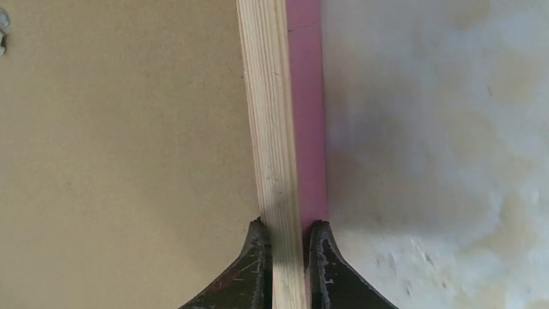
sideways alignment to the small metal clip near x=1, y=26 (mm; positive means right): -145
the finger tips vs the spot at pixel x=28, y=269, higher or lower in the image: higher
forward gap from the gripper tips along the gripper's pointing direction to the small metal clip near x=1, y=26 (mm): 104
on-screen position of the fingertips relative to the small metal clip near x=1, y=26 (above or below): below
